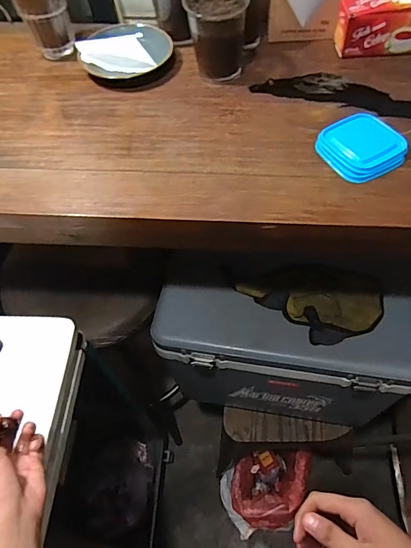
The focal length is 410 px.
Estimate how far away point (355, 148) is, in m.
0.550
